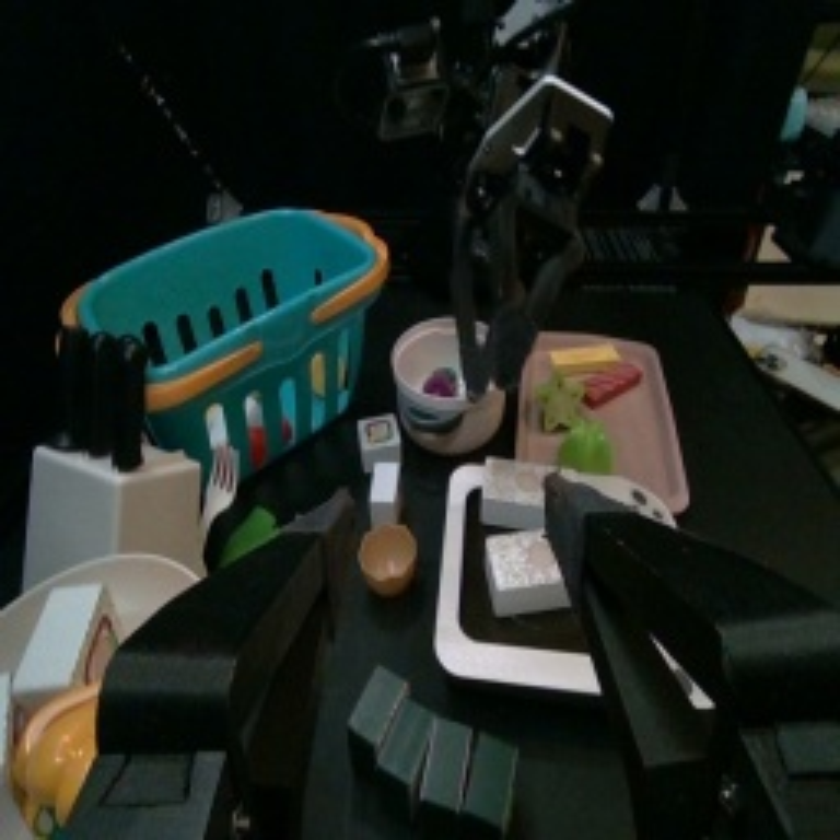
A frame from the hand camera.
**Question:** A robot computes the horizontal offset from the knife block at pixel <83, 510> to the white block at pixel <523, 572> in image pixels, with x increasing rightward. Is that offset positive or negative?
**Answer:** Positive

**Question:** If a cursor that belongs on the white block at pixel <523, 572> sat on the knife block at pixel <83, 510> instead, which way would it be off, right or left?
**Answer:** Left

